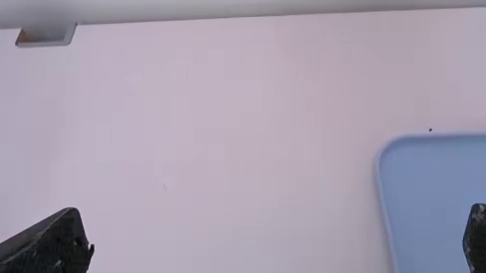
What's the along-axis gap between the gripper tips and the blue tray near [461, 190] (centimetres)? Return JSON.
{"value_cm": 19.0}
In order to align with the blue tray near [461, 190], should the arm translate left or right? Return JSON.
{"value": "right"}
